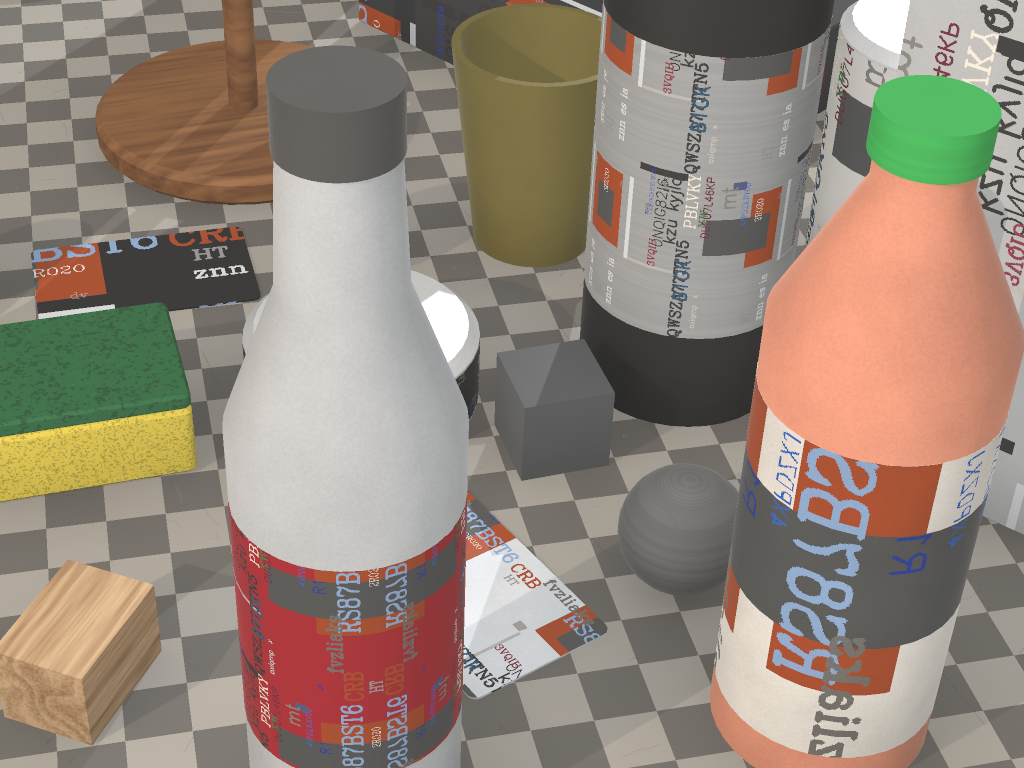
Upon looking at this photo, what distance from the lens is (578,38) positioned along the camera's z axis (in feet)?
2.428

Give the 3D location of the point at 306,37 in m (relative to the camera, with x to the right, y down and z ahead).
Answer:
(-0.102, -0.171, 0.902)

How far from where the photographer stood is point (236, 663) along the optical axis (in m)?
0.568

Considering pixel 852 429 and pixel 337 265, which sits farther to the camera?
pixel 852 429

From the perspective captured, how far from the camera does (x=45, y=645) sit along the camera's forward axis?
0.532 metres

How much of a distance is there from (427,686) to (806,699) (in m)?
0.113

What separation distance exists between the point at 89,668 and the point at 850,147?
0.352 meters

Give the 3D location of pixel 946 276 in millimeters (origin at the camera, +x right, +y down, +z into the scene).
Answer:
(105, -26, 441)

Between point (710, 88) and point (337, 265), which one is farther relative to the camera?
point (710, 88)

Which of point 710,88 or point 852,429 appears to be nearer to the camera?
point 852,429

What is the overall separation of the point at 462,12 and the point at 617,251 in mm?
266

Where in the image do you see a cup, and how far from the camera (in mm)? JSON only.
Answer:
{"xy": [528, 128], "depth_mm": 699}

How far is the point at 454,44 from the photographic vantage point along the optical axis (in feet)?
2.329

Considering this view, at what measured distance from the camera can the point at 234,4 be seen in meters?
0.782

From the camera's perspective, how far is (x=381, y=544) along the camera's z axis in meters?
0.433

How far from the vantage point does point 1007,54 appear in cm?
54.3

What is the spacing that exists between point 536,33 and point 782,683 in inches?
12.95

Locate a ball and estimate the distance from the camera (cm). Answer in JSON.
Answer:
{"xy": [679, 528], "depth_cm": 57.1}

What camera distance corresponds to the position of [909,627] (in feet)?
1.630
